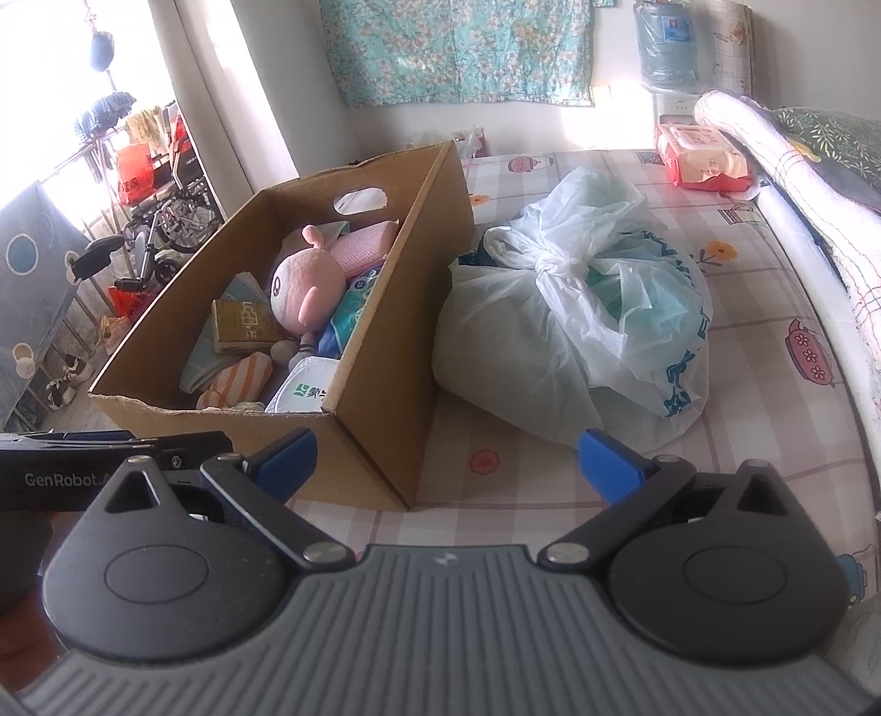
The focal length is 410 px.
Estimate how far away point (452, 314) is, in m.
0.290
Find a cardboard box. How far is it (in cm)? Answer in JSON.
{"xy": [371, 428], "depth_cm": 22.0}
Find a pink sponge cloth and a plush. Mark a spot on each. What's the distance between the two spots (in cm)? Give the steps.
Pink sponge cloth: at (359, 249), depth ≈ 47.3 cm
Plush: at (307, 292), depth ≈ 36.0 cm
Offset in the image plane ≈ 6.6 cm
Depth offset = 47.3 − 36.0 = 11.3 cm
Distance = √(offset in the image plane² + depth offset²) = √(6.6² + 11.3²) = 13.1 cm
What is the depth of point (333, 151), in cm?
186.0
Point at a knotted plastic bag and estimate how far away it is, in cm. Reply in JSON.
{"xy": [585, 329], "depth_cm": 23.5}
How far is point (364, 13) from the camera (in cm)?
154.4
